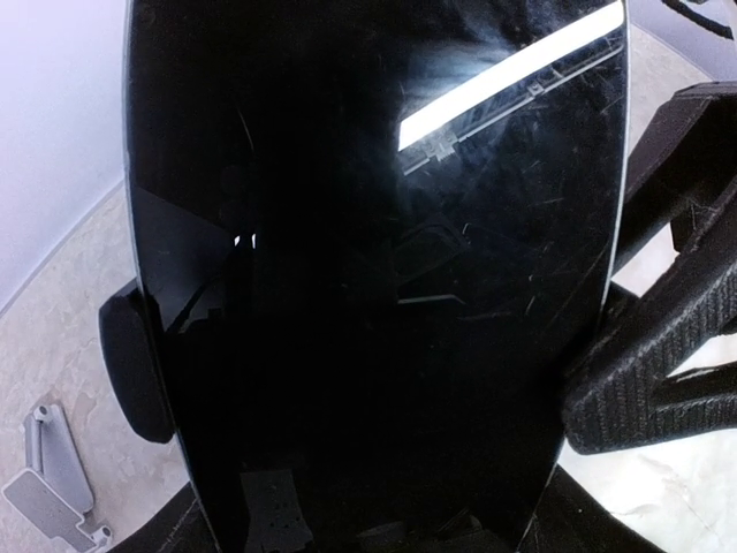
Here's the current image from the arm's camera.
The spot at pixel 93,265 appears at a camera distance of 36.0 cm.
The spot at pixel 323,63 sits 4.6 cm from the camera.
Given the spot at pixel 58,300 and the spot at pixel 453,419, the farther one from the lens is the spot at pixel 58,300.
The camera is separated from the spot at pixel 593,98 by 4.7 cm.
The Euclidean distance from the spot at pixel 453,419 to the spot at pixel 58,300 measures 45.8 cm.
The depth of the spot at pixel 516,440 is 6.3 cm.
